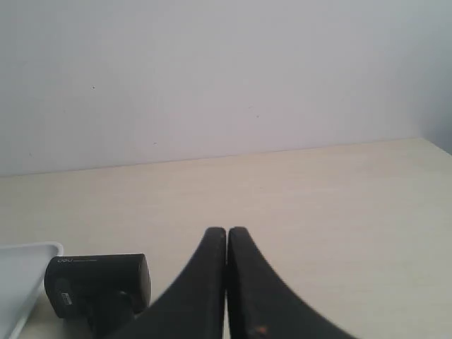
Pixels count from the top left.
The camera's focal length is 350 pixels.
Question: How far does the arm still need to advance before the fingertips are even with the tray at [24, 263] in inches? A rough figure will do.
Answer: Around 11 in.

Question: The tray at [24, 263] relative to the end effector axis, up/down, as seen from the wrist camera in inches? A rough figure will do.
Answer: 9 in down.

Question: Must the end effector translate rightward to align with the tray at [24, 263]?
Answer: Nope.

